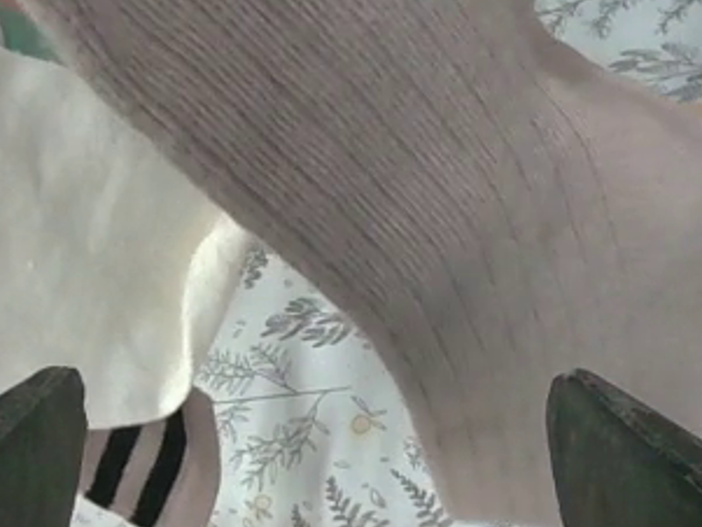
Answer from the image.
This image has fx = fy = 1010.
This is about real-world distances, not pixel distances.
[INFO] the point at [684, 92] distance from the point at [283, 322]: 0.207 m
[INFO] sensor-to-point at [255, 516] distance: 0.438 m
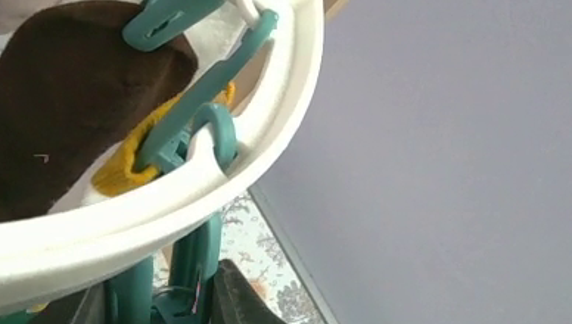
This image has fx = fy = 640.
[INFO] the point at [183, 171] distance from the point at [300, 214]: 0.693 m
[INFO] sensor-to-point at [288, 28] distance: 0.176 m
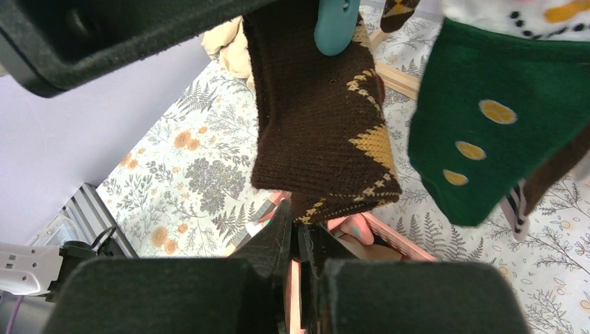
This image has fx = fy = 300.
[INFO] the point at [370, 152] distance from the point at [209, 311]: 0.075 m
[INFO] sensor-to-point at [370, 152] distance: 0.095 m
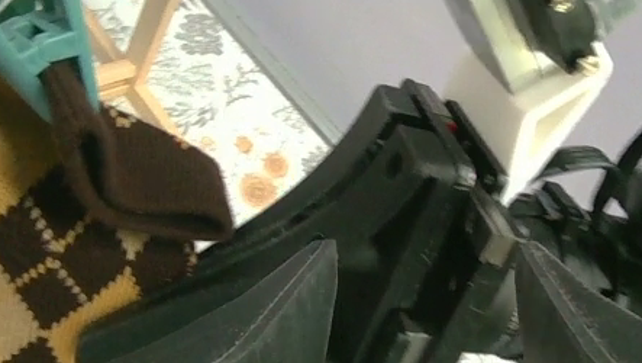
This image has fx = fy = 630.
[INFO] the point at [149, 167] distance from the point at [405, 19]: 0.534 m
[INFO] sensor-to-point at [497, 202] distance: 0.166 m
